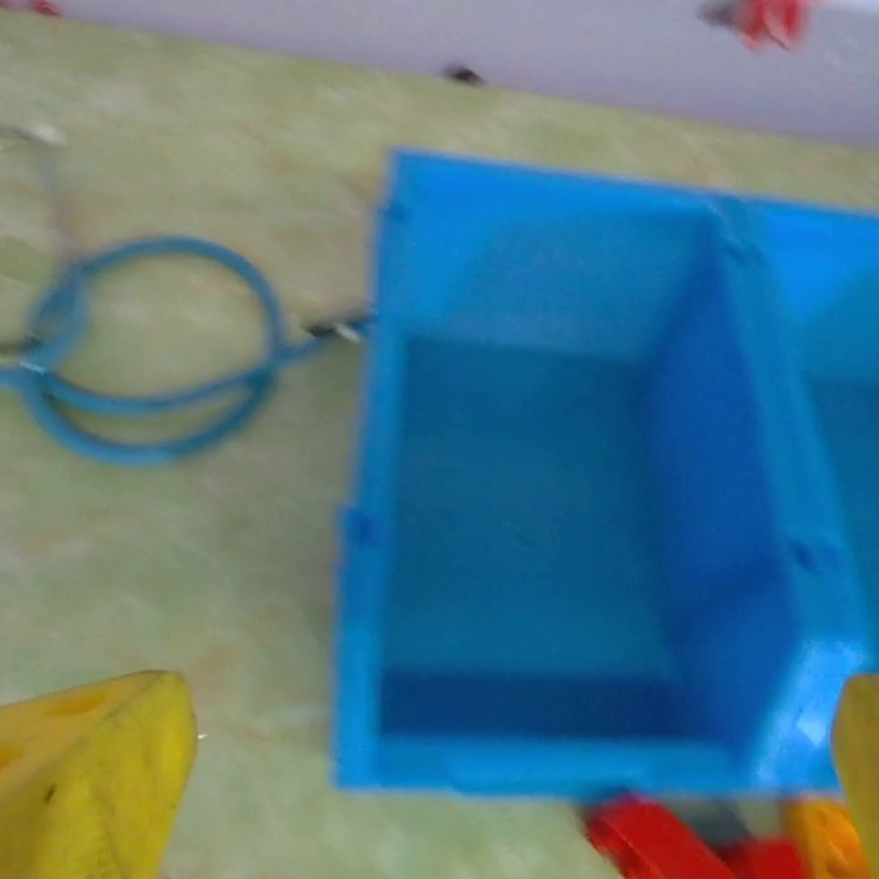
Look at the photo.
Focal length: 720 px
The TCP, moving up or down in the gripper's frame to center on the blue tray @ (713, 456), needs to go 8 centimetres down.
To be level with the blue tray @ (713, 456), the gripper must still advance 18 centimetres.
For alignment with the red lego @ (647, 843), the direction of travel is right.
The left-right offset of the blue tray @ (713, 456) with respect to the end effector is 8 centimetres right.
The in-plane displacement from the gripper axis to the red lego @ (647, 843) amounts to 5 centimetres right and 18 centimetres down.
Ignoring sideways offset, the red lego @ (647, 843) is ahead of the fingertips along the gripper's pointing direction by 9 centimetres.
